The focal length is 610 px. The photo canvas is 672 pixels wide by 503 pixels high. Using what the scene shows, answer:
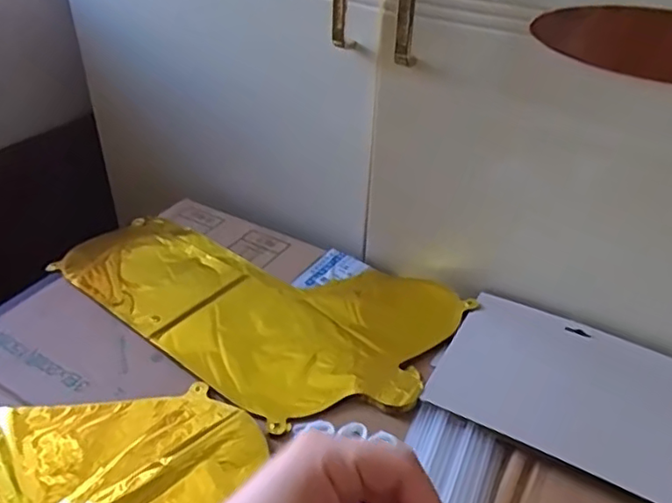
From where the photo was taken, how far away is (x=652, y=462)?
0.461 meters

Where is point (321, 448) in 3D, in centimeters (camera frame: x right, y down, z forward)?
(-0.6, 7.7, 23.7)

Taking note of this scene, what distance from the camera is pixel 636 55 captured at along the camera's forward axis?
1.500 ft

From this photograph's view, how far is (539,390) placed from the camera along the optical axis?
520 millimetres

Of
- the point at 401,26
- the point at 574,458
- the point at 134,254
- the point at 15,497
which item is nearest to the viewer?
the point at 15,497

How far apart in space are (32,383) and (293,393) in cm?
22.5

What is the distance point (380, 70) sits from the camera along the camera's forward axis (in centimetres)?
58.7

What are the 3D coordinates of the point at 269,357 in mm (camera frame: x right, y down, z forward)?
(-60, 96, 547)

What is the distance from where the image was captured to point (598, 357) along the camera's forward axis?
0.549m

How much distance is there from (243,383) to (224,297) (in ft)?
0.368

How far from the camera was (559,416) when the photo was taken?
1.641ft

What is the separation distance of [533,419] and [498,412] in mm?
29

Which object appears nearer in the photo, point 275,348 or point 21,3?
point 275,348

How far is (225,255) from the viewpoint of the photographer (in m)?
0.676

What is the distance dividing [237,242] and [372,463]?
49.6 cm

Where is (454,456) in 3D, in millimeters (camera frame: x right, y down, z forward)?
(91, 157, 466)

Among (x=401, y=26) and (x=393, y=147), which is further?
(x=393, y=147)

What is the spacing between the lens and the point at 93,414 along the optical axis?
1.598 feet

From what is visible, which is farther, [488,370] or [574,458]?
[488,370]

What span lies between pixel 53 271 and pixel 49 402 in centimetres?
18.8

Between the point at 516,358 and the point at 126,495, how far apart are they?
0.340 meters

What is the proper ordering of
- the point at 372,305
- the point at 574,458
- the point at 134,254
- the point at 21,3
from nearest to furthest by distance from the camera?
1. the point at 574,458
2. the point at 372,305
3. the point at 134,254
4. the point at 21,3

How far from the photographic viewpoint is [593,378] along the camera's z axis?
532 millimetres
